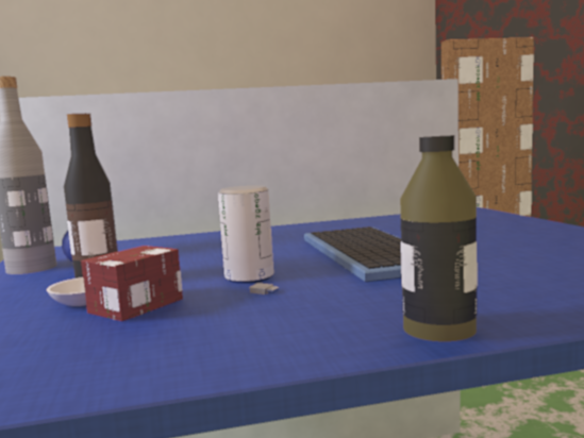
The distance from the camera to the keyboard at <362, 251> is 0.770 metres.
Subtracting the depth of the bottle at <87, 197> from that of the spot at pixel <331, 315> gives -0.135 metres.
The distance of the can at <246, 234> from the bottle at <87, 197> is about 0.212 metres.
